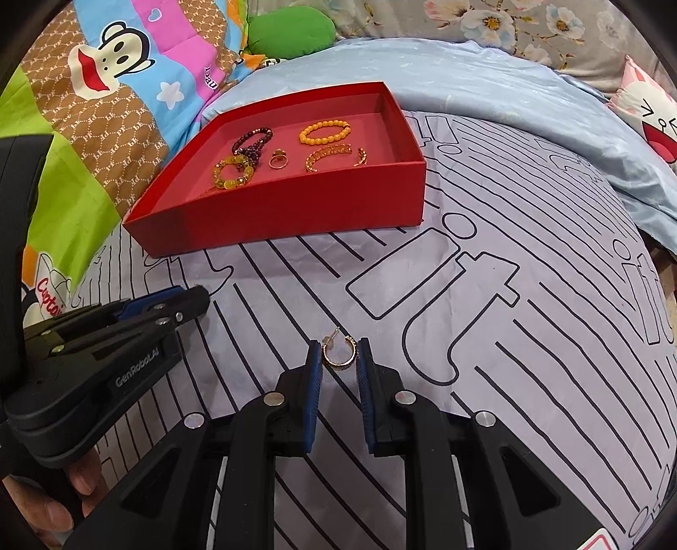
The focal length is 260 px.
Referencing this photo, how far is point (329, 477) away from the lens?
0.099m

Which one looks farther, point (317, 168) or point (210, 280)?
point (317, 168)

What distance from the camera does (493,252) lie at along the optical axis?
151 mm

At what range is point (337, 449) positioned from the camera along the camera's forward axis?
0.351 feet

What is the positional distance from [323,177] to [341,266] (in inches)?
2.18

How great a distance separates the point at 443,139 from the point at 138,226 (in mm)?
311

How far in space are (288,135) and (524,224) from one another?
285 millimetres

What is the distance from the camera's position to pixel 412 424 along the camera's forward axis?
65 millimetres

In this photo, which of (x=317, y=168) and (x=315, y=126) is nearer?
(x=317, y=168)

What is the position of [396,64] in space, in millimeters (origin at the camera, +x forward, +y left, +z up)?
(387, -116, 450)

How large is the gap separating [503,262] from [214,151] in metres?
0.361

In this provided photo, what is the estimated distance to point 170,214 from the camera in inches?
6.23

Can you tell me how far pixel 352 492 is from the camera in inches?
3.68

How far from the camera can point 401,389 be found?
0.083 meters

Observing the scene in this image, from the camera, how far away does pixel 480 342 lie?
0.122 meters

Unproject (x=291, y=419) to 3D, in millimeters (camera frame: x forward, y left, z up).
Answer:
(69, 14, -40)

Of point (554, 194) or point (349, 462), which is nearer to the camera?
point (349, 462)

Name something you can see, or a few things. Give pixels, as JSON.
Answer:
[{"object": "green cushion", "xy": [288, 31]}]
